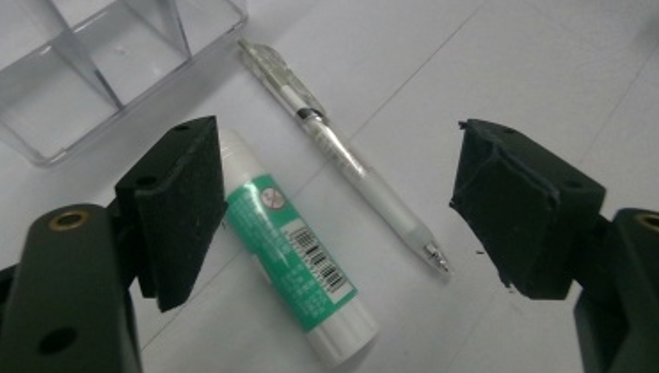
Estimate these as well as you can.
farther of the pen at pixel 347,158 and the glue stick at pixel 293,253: The pen
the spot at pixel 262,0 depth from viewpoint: 21.0 centimetres
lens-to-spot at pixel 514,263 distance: 9.0 centimetres
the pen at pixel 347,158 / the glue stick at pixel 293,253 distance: 5.7 centimetres
